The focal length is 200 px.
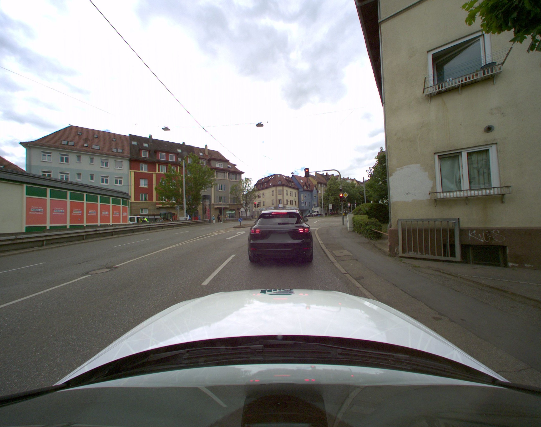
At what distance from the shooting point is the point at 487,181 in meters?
5.24

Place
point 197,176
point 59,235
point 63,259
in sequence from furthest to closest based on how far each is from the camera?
point 197,176, point 59,235, point 63,259

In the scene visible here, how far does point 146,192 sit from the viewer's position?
44635 mm

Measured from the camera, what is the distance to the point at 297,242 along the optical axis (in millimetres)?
5749

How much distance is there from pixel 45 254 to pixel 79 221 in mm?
6716

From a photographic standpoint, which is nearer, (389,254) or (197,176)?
(389,254)

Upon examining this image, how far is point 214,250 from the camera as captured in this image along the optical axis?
833cm

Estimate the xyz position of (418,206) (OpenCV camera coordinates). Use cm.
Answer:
(422, -18, 593)

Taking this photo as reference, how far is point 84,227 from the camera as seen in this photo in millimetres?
12372

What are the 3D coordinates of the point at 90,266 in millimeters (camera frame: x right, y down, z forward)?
(-5626, 1637, 6200)

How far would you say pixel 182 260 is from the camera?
661 cm

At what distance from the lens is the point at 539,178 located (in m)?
4.68

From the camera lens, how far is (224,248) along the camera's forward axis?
28.6 ft

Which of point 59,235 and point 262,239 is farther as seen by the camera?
point 59,235

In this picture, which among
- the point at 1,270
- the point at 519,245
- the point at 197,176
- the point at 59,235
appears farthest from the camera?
the point at 197,176

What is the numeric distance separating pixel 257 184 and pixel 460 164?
75.7 metres

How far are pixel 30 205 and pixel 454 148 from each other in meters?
19.2

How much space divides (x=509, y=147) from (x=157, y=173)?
5201 cm

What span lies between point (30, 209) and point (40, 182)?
1.57 meters

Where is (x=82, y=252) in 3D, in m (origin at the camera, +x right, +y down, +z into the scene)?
(-8.26, 1.70, 8.75)

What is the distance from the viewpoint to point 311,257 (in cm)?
603

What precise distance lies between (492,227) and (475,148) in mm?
2065

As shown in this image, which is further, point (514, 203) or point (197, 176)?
point (197, 176)
